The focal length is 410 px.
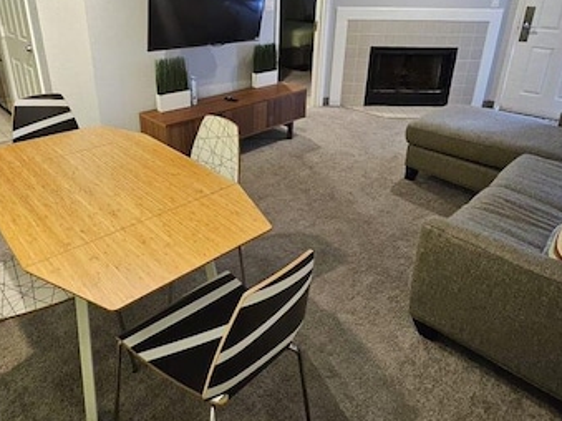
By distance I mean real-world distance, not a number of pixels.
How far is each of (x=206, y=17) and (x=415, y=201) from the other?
2.22 metres

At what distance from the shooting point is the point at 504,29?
463 cm

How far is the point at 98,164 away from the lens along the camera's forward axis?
1836mm

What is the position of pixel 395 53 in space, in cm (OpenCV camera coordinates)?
(135, -191, 472)

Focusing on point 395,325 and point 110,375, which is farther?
point 395,325

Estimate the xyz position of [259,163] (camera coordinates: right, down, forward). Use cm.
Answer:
(-20, -45, 353)

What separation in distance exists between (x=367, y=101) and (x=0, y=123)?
4.12 meters

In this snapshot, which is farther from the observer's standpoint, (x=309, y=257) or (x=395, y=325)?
(x=395, y=325)

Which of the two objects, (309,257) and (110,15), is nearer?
(309,257)

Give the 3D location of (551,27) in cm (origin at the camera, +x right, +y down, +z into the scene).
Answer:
(292, -203, 434)

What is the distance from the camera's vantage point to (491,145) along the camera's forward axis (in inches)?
110

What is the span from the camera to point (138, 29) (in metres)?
3.01

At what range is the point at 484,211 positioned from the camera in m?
2.05

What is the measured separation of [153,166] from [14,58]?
97.5 inches

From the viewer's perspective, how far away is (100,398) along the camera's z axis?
167 cm

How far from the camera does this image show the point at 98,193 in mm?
1612

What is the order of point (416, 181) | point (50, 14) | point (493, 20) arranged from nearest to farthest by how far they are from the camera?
point (50, 14), point (416, 181), point (493, 20)

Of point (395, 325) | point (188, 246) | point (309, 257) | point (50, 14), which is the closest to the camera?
point (309, 257)

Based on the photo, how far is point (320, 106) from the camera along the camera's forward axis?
4.90 meters

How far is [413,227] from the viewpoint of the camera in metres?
2.77

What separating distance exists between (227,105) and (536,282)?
262 centimetres

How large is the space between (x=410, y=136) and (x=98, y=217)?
2.43 meters

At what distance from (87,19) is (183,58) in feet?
2.75
